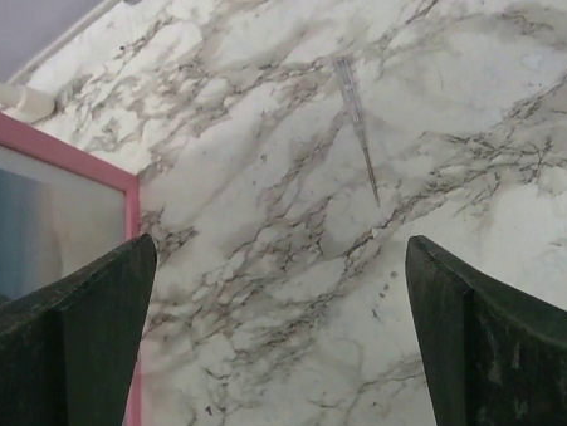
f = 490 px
How far does the camera sit from pixel (238, 141)? Tell me briefly.

The depth of pixel (238, 141) is 491 millimeters.

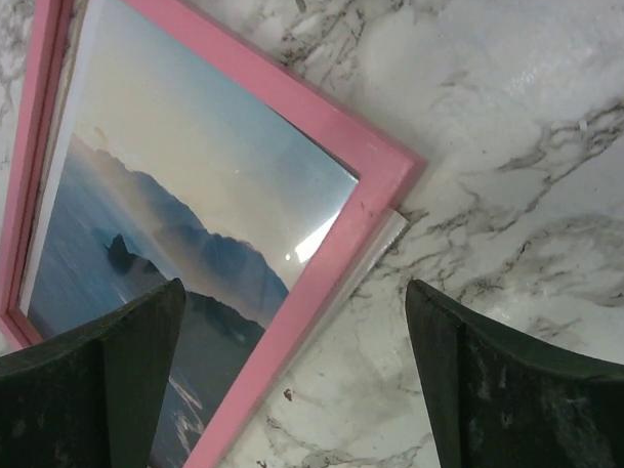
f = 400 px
How far does the camera sit from pixel (403, 334)? Tell me briefly.

The depth of pixel (403, 334) is 238 millimeters.

